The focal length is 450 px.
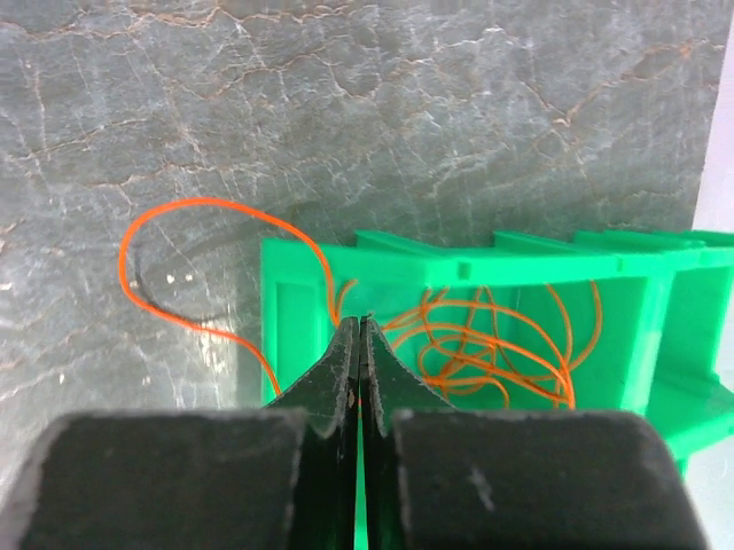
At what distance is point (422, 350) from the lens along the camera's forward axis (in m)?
0.251

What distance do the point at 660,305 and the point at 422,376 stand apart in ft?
0.411

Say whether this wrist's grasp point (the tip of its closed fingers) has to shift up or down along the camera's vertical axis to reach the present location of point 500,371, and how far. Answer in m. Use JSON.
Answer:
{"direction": "down", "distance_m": 0.036}

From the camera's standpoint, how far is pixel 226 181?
0.186m

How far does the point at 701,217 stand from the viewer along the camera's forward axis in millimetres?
372

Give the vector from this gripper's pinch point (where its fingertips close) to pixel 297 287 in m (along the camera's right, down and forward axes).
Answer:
(-0.023, -0.014, 0.020)

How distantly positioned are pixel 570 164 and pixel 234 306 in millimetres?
221

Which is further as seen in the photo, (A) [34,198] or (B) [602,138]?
(B) [602,138]

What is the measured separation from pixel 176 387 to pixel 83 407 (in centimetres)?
3.5

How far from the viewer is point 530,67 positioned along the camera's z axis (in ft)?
0.815

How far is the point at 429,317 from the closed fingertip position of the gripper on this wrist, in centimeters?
10.8

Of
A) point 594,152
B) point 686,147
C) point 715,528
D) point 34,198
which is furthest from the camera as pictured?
point 715,528

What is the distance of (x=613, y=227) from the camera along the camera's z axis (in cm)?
31.5

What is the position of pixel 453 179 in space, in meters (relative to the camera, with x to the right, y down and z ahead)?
(0.048, -0.052, 0.241)

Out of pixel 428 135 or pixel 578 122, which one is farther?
pixel 578 122

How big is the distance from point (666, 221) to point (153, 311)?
365 mm

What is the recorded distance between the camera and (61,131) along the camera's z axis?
0.156 metres

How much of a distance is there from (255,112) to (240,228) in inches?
1.92

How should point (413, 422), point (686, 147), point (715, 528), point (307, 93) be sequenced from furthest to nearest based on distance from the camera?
point (715, 528) > point (686, 147) > point (307, 93) > point (413, 422)

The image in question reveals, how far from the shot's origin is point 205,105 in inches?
6.94

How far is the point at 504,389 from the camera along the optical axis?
272mm

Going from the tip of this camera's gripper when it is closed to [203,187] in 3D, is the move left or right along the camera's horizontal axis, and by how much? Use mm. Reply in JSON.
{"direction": "left", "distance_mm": 64}

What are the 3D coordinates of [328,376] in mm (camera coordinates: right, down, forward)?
(-8, 22, 97)

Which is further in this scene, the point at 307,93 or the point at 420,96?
the point at 420,96

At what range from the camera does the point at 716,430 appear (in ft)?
0.904

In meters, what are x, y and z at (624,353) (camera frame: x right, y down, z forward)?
(0.130, 0.039, 0.222)

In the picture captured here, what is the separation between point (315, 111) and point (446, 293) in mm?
120
